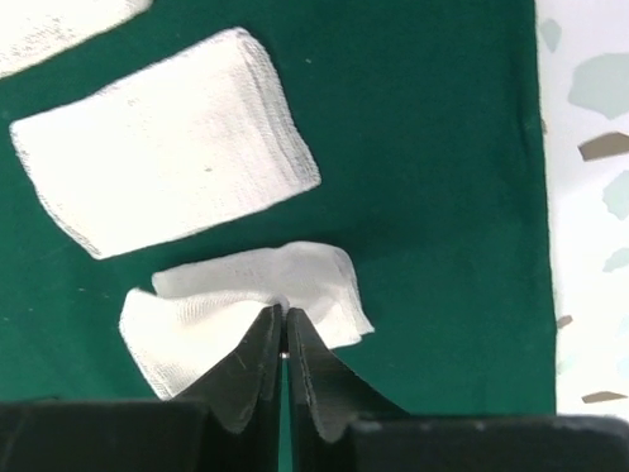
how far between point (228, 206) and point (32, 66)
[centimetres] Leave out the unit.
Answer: 6.1
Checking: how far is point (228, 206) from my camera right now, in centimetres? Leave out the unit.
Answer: 14.6
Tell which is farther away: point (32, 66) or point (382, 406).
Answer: point (32, 66)
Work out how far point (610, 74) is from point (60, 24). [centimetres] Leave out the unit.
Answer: 13.6
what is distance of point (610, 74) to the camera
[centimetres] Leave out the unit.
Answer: 13.1
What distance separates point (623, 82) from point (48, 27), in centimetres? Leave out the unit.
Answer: 14.3
